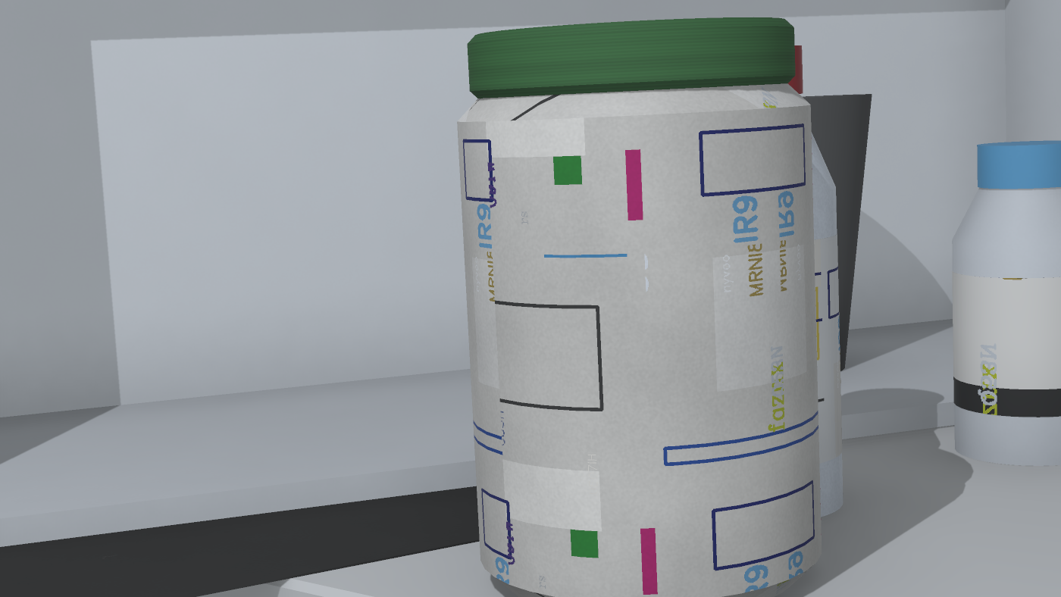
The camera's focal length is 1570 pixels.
depth of the jar at (x=642, y=308) ... 33.7 centimeters
the spot at (x=921, y=325)–the jar at (x=642, y=308) distance ... 39.2 centimeters
farther item, the spot at (x=921, y=325) vs the spot at (x=785, y=179) ... the spot at (x=921, y=325)
